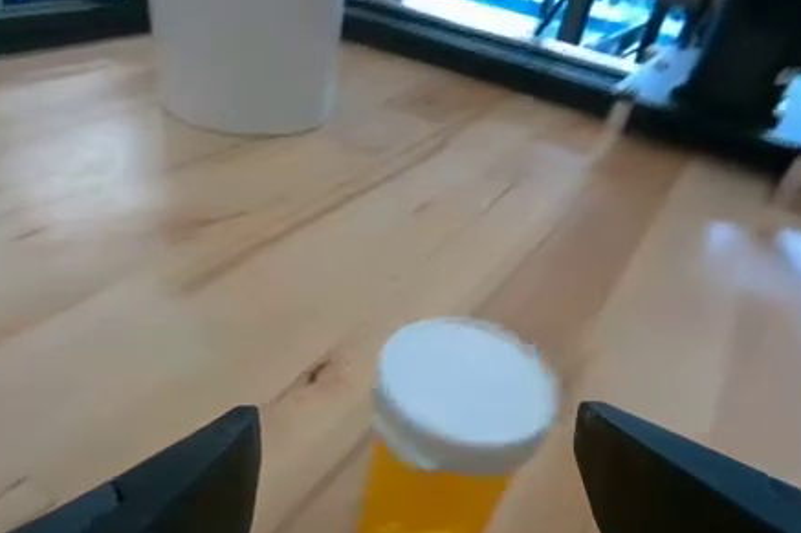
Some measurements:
The lateral and vertical move bringing the gripper in line with the small orange medicine bottle is 0.1 in right and 0.8 in up.
The photo places the small orange medicine bottle at a depth of 3.2 in.
